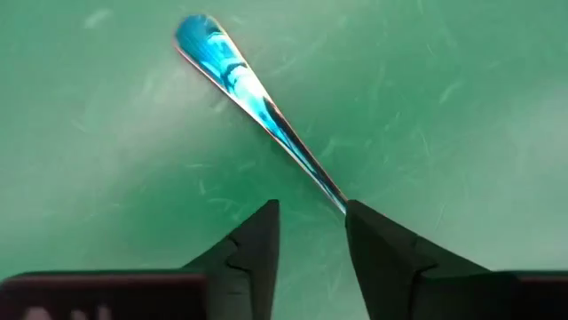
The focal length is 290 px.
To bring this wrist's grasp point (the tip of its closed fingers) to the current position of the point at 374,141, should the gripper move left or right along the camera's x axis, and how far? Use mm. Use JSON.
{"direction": "right", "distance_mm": 31}

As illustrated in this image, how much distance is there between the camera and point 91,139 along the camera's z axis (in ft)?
0.377

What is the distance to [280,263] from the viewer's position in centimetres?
13.2

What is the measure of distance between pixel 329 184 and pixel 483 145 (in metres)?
0.084

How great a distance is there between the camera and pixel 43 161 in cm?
11.2

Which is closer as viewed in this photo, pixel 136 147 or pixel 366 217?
pixel 366 217

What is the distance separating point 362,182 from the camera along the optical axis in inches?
5.37

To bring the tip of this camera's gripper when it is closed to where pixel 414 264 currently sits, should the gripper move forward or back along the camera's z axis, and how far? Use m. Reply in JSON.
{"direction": "back", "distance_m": 0.049}

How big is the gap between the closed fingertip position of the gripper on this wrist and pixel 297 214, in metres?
0.024

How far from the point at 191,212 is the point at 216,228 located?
1.3 centimetres

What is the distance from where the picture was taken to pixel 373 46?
133 millimetres

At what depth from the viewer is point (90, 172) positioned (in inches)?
4.55

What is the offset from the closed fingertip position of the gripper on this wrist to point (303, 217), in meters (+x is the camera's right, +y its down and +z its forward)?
(-0.002, 0.006, 0.023)

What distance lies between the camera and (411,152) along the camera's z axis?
0.458ft

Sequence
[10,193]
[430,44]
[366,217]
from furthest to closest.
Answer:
[430,44]
[10,193]
[366,217]

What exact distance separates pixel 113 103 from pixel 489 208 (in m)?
0.186

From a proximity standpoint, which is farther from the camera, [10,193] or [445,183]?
[445,183]

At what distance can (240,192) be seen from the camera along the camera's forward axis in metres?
0.127

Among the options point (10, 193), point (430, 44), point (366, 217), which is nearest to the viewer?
point (366, 217)

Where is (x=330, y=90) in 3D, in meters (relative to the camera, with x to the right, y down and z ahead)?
(0.020, -0.033, 0.131)

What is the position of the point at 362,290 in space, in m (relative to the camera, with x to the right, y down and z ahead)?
(0.024, 0.040, 0.089)

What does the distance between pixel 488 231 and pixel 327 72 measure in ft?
0.391

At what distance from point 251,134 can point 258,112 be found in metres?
0.010

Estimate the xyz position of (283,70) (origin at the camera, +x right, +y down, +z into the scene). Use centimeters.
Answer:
(-0.1, -4.0, 12.6)

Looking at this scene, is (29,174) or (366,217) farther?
(29,174)

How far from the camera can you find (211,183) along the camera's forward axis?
4.89 inches

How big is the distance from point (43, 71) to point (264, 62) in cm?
8.6
